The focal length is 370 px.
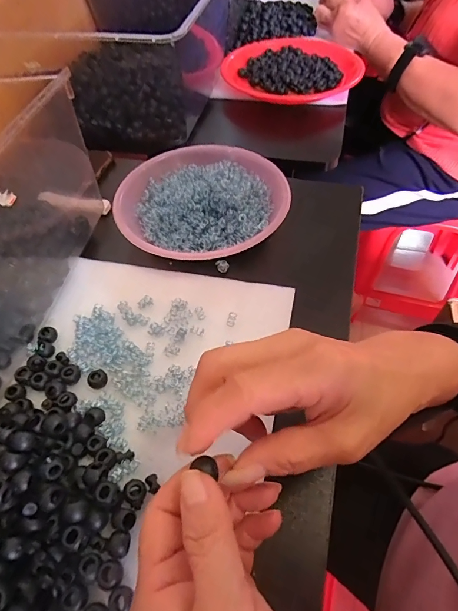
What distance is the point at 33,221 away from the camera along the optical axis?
429 mm

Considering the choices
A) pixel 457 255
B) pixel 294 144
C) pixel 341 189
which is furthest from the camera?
pixel 457 255

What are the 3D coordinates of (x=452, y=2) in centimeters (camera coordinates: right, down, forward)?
(39.0, -52.8, 64.4)

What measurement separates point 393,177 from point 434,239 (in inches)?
28.29

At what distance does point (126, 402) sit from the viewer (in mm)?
298

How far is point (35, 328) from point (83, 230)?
0.134 metres

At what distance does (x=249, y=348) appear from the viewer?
7.67 inches

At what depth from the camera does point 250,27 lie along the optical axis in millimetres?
736

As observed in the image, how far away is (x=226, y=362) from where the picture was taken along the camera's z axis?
0.190 metres

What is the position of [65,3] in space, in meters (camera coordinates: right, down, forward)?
(-0.283, -0.522, 0.639)

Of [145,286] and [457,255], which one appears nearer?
[145,286]

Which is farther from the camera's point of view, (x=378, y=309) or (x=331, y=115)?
(x=378, y=309)

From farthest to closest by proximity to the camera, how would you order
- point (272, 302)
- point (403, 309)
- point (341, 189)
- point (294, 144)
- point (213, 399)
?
1. point (403, 309)
2. point (294, 144)
3. point (341, 189)
4. point (272, 302)
5. point (213, 399)

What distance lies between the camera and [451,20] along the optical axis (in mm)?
639

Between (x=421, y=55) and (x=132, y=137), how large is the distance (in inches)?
20.12

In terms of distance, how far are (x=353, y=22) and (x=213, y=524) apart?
2.683ft

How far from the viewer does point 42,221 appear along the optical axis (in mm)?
426

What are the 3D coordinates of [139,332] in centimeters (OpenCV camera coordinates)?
(-8.1, 2.5, 33.5)

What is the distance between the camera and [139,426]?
285 millimetres

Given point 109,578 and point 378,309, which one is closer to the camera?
point 109,578

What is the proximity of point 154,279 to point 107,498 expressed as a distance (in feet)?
0.666

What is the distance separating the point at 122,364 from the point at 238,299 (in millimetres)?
121

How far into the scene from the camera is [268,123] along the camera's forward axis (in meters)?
0.598
